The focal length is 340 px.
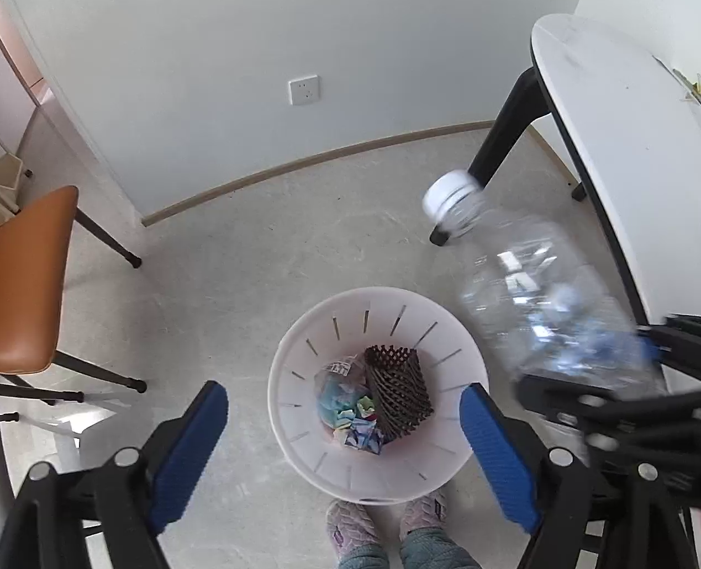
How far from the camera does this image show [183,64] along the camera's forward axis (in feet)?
2.07

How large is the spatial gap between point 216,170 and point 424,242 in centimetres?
71.5

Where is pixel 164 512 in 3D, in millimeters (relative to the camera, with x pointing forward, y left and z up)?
(62, 47, -57)

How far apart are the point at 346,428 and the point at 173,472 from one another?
0.50 meters

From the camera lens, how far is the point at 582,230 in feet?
3.70

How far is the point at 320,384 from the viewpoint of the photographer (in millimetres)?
531

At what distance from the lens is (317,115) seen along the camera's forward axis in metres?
0.98

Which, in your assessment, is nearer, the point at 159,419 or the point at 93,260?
the point at 159,419

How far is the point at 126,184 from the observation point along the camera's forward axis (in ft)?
2.85

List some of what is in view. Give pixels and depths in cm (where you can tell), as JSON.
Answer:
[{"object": "black foam net", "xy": [399, 392]}, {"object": "orange chair", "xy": [1, 284]}, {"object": "white table", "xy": [642, 152]}, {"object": "white slotted trash bin", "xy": [294, 362], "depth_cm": 41.6}]

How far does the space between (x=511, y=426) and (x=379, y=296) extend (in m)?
0.33

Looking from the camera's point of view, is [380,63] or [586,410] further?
[380,63]

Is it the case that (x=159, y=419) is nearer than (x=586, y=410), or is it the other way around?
(x=586, y=410)

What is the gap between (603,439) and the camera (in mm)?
85

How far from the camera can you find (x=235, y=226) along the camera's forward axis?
1056 millimetres

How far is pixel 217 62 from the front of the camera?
0.67m

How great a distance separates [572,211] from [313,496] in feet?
4.56

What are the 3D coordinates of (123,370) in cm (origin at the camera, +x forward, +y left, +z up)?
(85.7, 70.1, -25.8)
